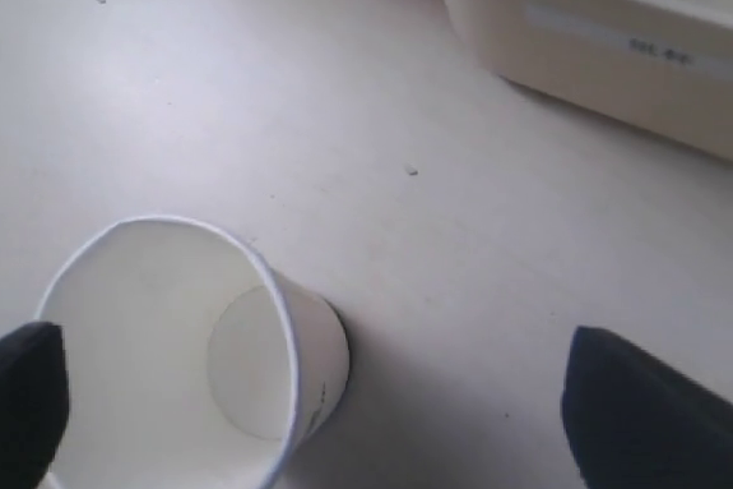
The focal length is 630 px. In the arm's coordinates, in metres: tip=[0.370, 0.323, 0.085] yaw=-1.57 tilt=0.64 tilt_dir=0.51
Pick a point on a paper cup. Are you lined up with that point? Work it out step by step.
Paper cup: at (207, 364)
Where the gripper would land, going straight down: (415, 350)
Offset right in the image ≈ -0.078 m
Offset up in the image ≈ -0.007 m
Image right, in the arm's axes = (cos(yaw), sin(yaw)) = (cos(-1.57), sin(-1.57)) = (0.001, -1.000)
Image up, in the arm's axes = (-sin(yaw), cos(yaw)) = (1.000, 0.001)
Move = offset right × image right + offset up × image up = -0.078 × (0.001, -1.000) + (-0.007) × (1.000, 0.001) = (-0.007, 0.078) m
Target = tip + move = (0.370, 0.323) + (-0.007, 0.078) = (0.363, 0.401) m
Length of the move = √((-0.007)² + 0.078²) = 0.078 m
Lined up (within 0.02 m)? 0.078 ≥ 0.02, so no
